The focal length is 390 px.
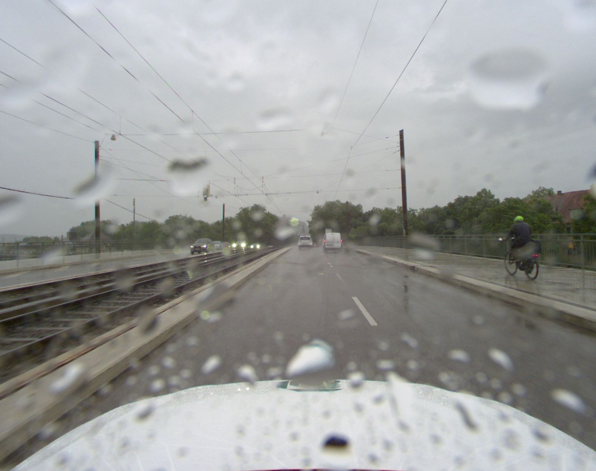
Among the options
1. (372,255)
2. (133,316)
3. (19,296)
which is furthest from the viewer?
(372,255)

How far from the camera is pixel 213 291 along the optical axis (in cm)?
970

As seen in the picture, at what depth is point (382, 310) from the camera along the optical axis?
768cm

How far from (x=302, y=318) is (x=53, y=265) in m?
23.6

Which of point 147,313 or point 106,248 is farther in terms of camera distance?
point 106,248

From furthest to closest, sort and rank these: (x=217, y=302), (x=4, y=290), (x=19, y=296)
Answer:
(x=4, y=290) → (x=19, y=296) → (x=217, y=302)

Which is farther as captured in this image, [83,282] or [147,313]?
[83,282]

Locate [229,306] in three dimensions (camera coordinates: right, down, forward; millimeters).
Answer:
(-1483, 1508, 8450)

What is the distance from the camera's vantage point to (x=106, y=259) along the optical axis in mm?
31189

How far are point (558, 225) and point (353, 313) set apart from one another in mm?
69678

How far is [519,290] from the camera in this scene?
902 cm

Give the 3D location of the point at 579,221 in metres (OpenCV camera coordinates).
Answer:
(44.43, -2.17, 60.96)

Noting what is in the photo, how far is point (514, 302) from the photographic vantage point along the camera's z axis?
8.21m

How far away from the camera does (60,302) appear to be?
29.0 feet

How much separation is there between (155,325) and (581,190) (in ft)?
281

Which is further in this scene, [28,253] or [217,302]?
[28,253]

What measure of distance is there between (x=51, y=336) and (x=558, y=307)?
8530mm

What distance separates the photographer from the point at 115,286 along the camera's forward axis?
1139 cm

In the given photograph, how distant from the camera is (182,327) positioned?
6.56 metres

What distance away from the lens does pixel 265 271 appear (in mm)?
16271

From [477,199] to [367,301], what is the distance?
75.0m

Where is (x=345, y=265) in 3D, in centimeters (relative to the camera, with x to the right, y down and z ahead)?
(237, 145, 1946)

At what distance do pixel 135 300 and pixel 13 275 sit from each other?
1401 centimetres
